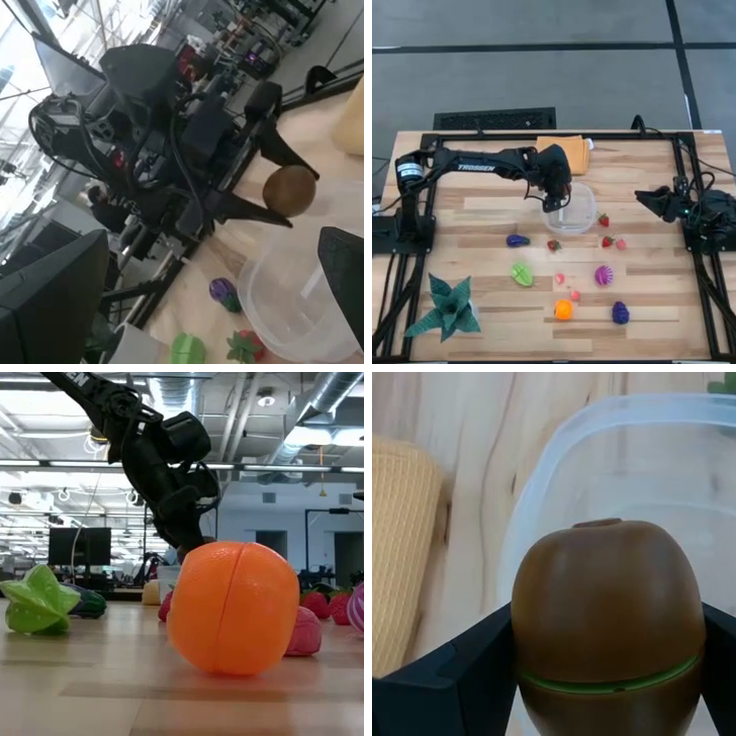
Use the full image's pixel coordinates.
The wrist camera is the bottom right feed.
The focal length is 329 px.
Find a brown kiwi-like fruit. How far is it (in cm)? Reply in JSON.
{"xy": [606, 615], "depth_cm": 7.1}
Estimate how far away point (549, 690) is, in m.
0.073
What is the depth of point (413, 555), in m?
0.168
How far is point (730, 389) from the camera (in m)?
0.198
